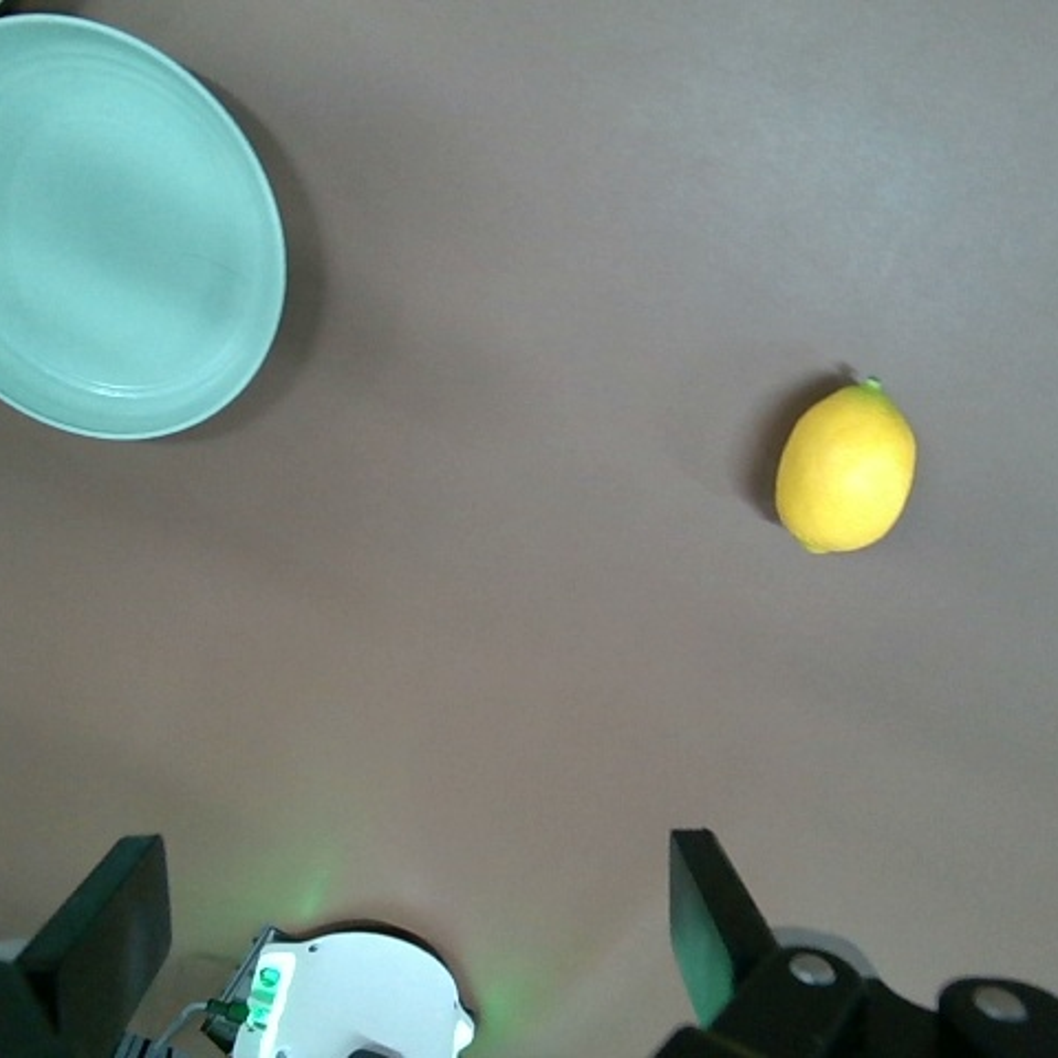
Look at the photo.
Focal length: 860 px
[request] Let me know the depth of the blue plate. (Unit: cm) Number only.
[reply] 42.9
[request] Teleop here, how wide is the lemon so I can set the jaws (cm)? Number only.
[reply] 7.3
